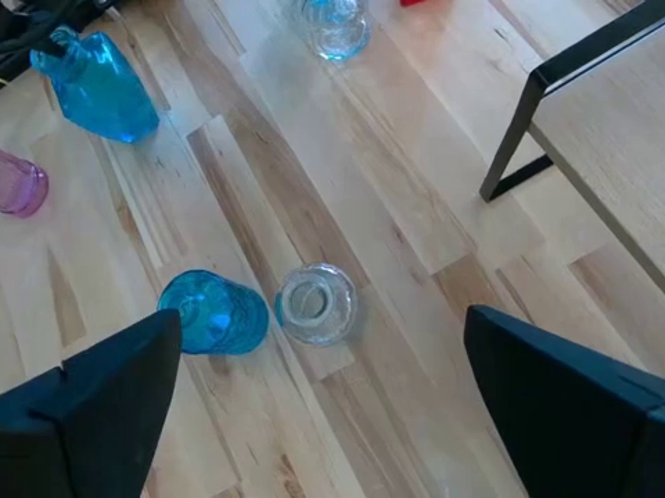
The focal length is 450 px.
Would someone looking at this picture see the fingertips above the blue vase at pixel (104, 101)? Nope.
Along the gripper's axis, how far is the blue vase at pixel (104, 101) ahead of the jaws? Looks like 33 cm.
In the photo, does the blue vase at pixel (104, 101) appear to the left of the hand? Yep
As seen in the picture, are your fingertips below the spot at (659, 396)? Nope.
